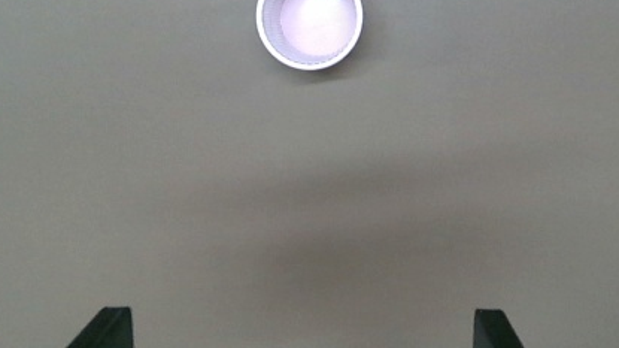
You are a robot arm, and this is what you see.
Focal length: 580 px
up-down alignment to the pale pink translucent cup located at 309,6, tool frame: 12 cm up
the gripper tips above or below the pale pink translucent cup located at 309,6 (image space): below
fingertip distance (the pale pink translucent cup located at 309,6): 44 cm
